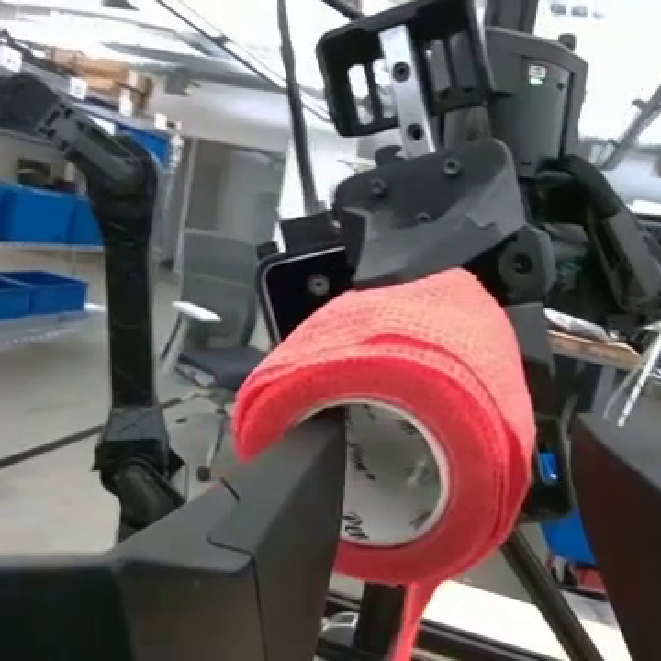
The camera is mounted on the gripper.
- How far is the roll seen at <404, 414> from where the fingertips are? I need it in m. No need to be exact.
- 0.02 m away.
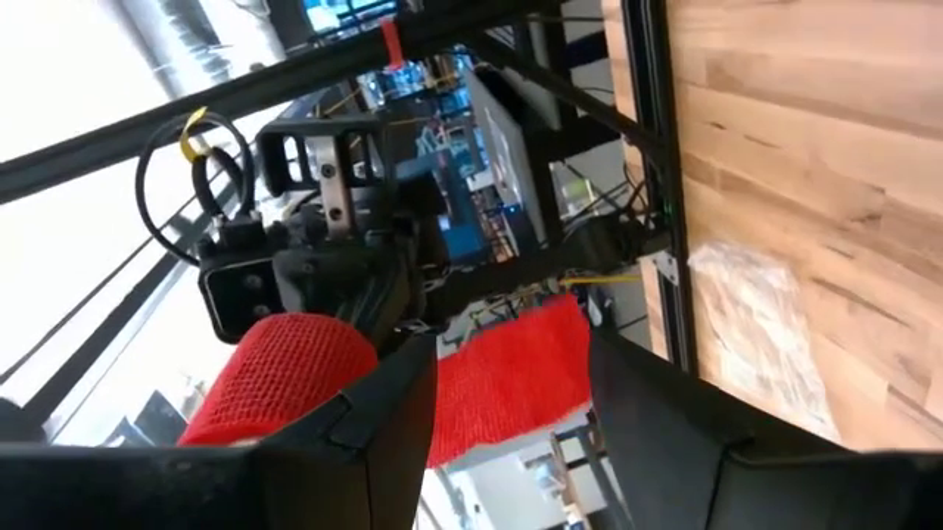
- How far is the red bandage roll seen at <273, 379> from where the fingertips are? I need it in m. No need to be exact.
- 0.07 m away.
